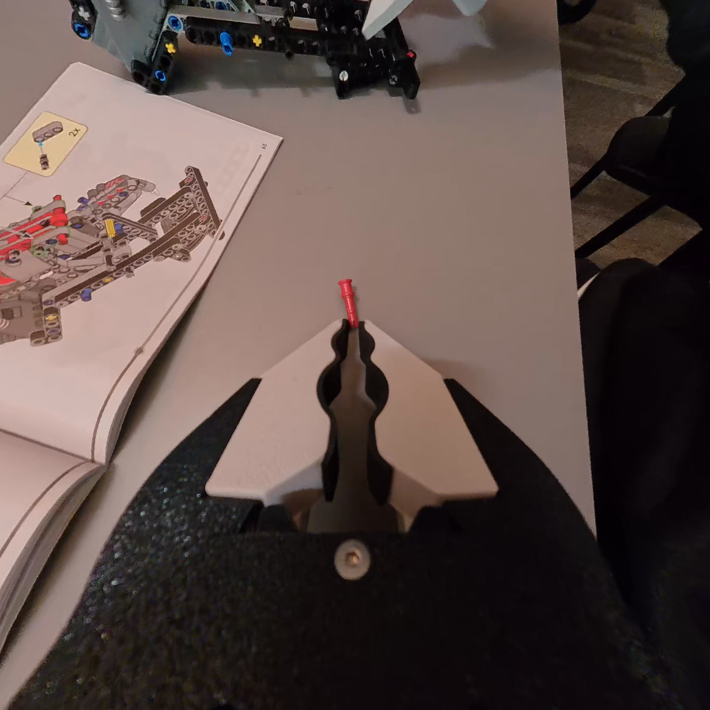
| point (697,568) vs point (89,162) nearer | point (697,568) |
| point (483,105) z distance from camera | 21cm |
| point (676,667) distance to camera | 12cm |
| estimated depth of point (484,359) | 16cm |
| point (447,338) camera distance | 16cm |
| camera range to point (575,499) | 14cm |
